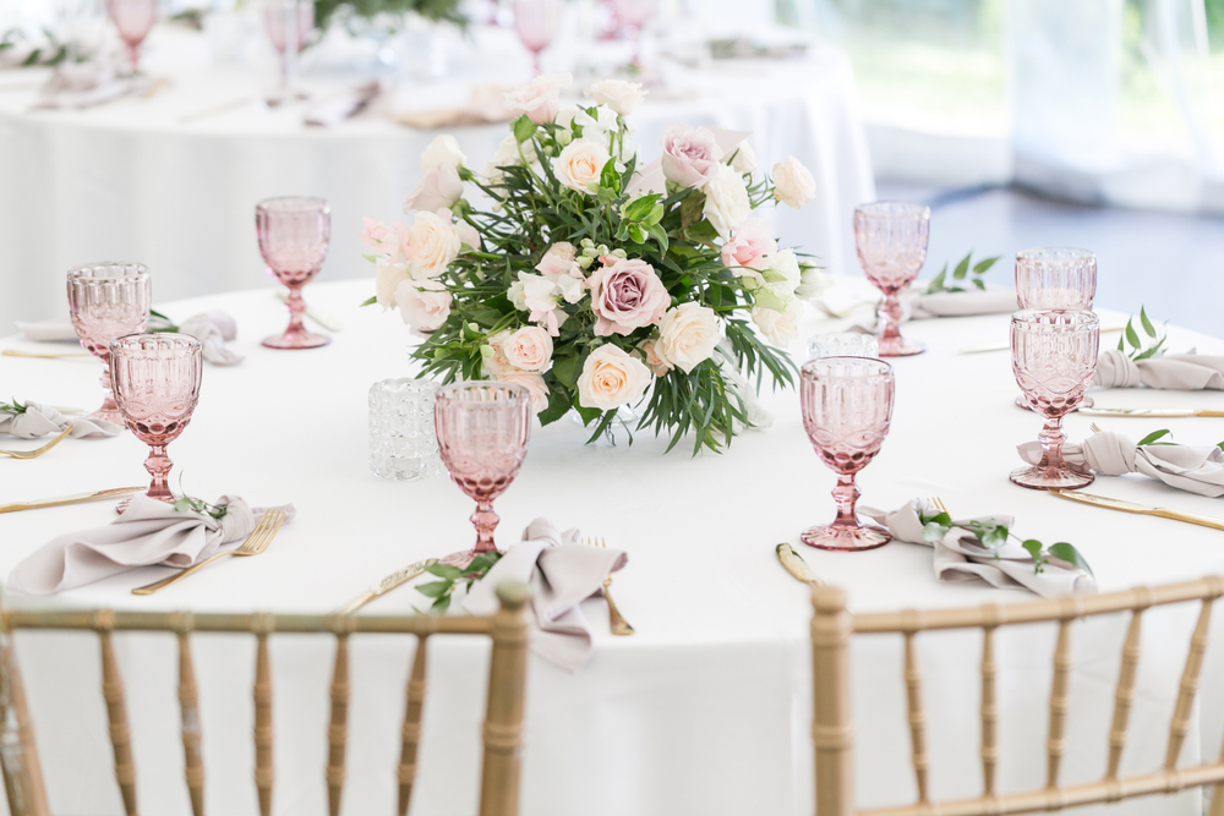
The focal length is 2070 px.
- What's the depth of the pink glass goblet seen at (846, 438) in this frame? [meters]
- about 1.78 metres
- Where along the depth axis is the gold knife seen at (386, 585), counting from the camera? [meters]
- about 1.71 metres
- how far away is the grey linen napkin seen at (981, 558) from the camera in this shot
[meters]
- about 1.71 metres
